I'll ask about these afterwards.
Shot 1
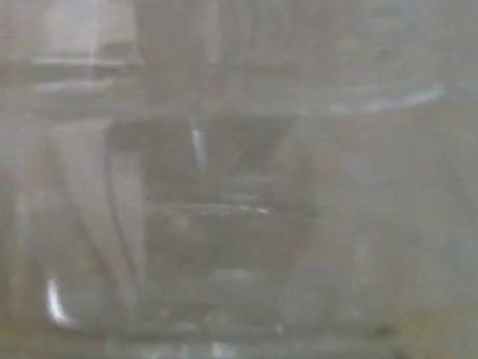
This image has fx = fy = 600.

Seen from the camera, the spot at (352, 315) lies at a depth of 9.4 centimetres.
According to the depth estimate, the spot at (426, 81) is 10.1 centimetres from the camera.
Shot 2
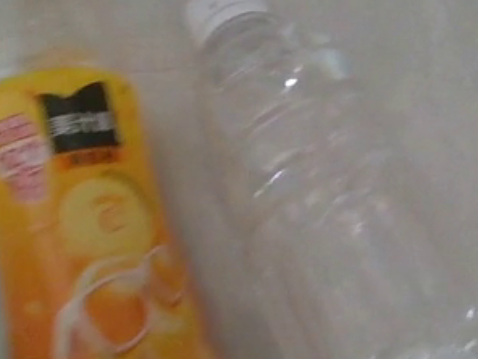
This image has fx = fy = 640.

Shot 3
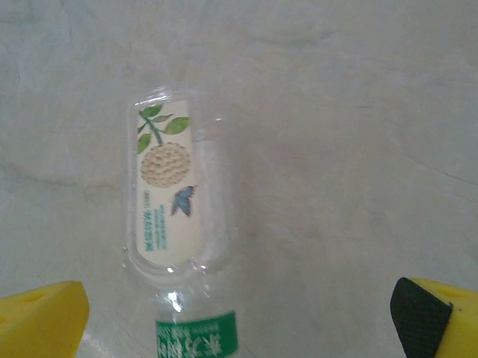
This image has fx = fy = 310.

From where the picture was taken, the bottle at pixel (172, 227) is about 13.6 centimetres away.
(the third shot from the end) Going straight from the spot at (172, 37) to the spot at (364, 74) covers 3.2 centimetres.
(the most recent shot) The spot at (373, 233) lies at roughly 17.4 centimetres from the camera.
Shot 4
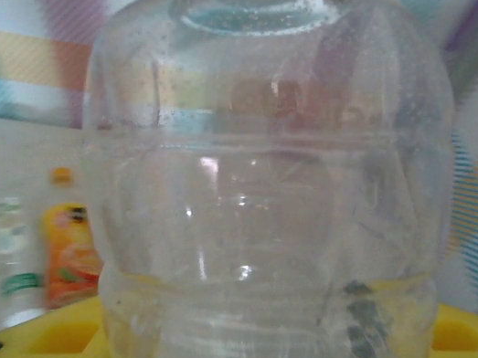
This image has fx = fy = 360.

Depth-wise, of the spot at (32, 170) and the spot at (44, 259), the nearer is the spot at (44, 259).
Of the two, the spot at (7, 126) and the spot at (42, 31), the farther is the spot at (7, 126).
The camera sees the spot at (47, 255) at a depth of 44.4 centimetres.
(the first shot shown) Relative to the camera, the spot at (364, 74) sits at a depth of 9.9 centimetres.
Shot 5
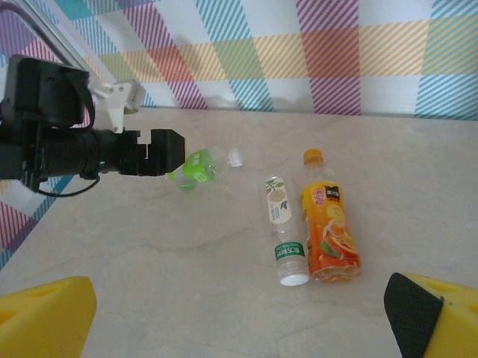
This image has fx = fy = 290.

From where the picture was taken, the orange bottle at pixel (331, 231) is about 37.0 centimetres away.
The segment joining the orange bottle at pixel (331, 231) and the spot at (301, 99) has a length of 30.8 centimetres.
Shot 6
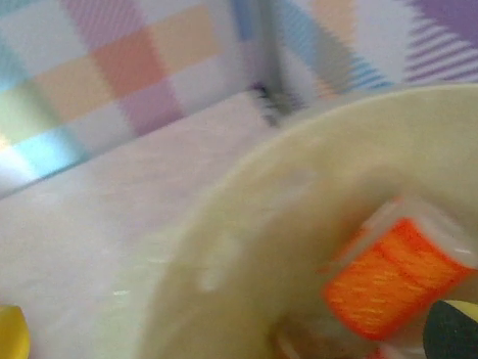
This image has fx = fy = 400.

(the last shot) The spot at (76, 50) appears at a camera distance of 53.9 centimetres.
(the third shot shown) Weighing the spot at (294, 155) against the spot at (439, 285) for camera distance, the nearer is the spot at (439, 285).
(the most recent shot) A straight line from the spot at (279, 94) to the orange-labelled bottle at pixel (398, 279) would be 50.4 centimetres long.
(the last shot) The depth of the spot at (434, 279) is 22.0 centimetres.
